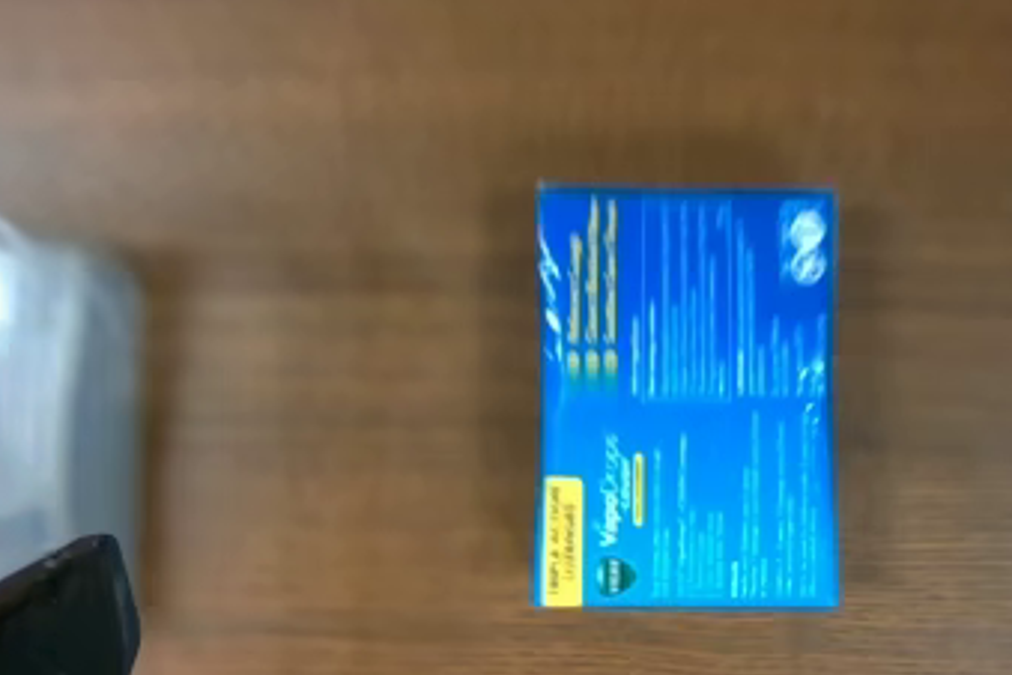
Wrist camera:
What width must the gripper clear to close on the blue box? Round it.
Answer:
Approx. 8 cm
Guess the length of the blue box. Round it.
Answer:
Approx. 11 cm
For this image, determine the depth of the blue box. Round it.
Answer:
Approx. 26 cm
